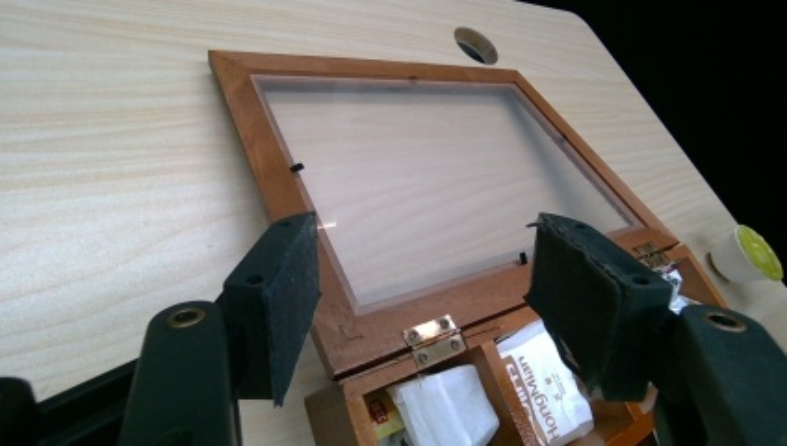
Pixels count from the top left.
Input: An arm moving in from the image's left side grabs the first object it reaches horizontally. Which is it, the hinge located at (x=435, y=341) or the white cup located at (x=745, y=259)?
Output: the hinge
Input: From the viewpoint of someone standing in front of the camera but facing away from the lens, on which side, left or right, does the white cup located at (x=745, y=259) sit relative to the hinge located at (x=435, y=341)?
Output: right
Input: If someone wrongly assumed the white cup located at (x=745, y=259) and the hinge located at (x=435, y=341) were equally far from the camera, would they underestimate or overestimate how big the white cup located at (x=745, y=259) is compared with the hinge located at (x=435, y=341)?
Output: underestimate
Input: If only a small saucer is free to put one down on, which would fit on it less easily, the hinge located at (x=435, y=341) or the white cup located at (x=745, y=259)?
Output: the white cup
